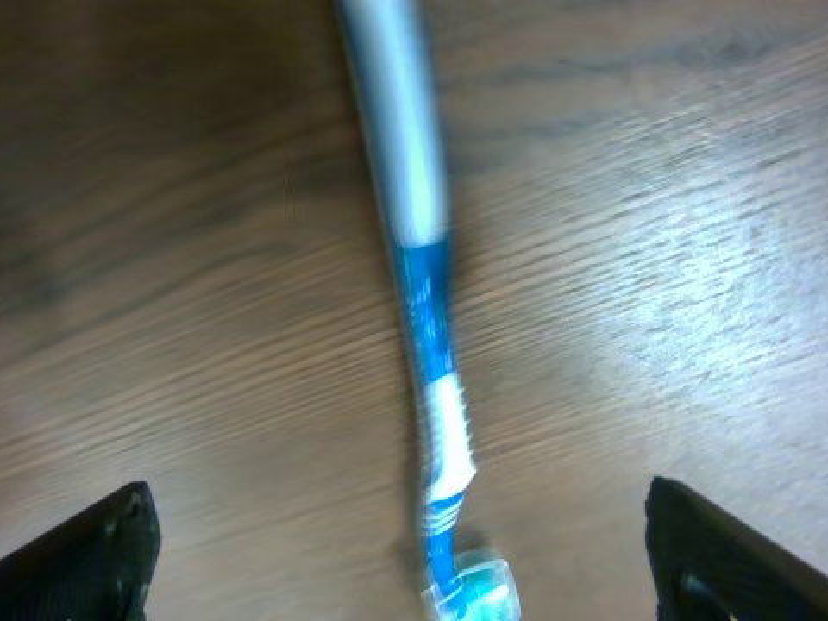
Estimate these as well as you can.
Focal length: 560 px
(1) What lateral offset separates the blue toothbrush from the gripper's fingertips? Tell me briefly.
Solution: Maybe 24 millimeters to the right.
(2) Find how much the blue toothbrush is above or below the end effector axis, per the wrist camera. Tell me briefly.
Solution: Estimate: 70 millimeters down.
